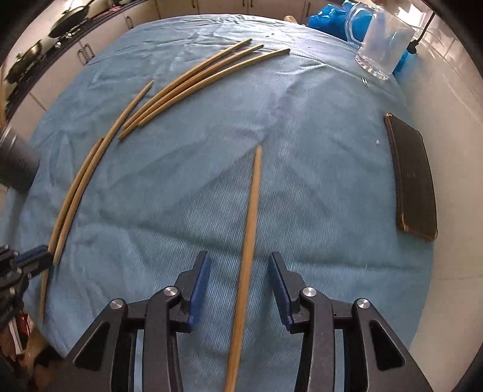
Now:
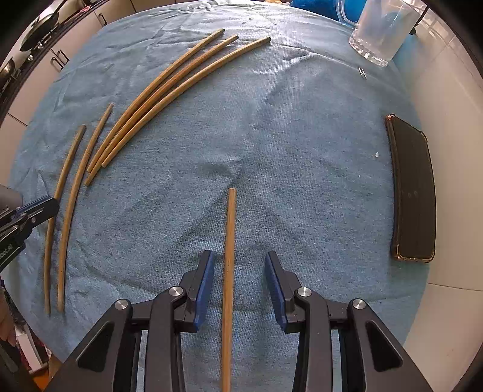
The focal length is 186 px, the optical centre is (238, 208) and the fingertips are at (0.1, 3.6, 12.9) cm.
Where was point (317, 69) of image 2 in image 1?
[327, 75]
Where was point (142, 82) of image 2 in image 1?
[181, 68]
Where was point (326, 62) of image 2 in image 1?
[335, 72]
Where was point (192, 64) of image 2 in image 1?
[226, 60]
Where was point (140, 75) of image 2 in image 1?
[179, 63]
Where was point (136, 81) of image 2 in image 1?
[175, 67]
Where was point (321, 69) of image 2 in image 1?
[330, 76]
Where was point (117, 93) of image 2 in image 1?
[157, 74]
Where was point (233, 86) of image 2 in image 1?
[260, 79]
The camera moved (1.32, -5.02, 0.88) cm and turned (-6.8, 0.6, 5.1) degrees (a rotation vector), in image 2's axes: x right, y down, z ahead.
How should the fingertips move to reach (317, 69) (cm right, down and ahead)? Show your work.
In image 1: (327, 75)
Lens distortion: too large to triangulate
Depth by eye ≈ 13.9 cm
Right of the camera ≈ 8.2 cm
Down from the camera ≈ -14.5 cm
Offset = (right, down, depth) − fingertips = (8.2, -14.5, 13.9) − (0.1, 3.6, 12.9) = (8.1, -18.1, 1.0) cm
Between the fingers? no
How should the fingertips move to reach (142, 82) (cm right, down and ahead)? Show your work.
In image 1: (181, 68)
Lens distortion: too large to triangulate
Depth by eye ≈ 13.8 cm
Right of the camera ≈ -9.7 cm
Down from the camera ≈ -12.8 cm
Offset = (right, down, depth) − fingertips = (-9.7, -12.8, 13.8) − (0.1, 3.6, 12.9) = (-9.8, -16.4, 0.9) cm
Between the fingers? no
